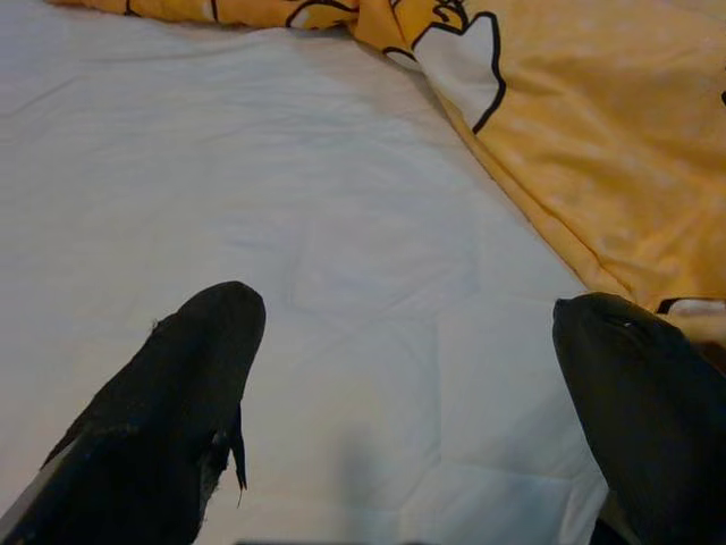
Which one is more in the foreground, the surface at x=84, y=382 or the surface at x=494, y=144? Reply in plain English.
Of the surface at x=84, y=382 and the surface at x=494, y=144, the one in front from the camera's view is the surface at x=84, y=382.
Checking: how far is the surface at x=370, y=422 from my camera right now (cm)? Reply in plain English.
Seen from the camera, the surface at x=370, y=422 lies at a depth of 27.1 cm.
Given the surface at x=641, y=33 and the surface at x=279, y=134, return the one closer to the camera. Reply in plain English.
Checking the surface at x=641, y=33 against the surface at x=279, y=134, the one with less depth is the surface at x=641, y=33.
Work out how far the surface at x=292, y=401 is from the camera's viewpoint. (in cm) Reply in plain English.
The camera sees the surface at x=292, y=401 at a depth of 28.1 cm.
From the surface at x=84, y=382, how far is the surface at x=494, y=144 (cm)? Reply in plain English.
The surface at x=84, y=382 and the surface at x=494, y=144 are 33.9 cm apart.
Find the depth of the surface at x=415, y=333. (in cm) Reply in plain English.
The camera sees the surface at x=415, y=333 at a depth of 30.4 cm.
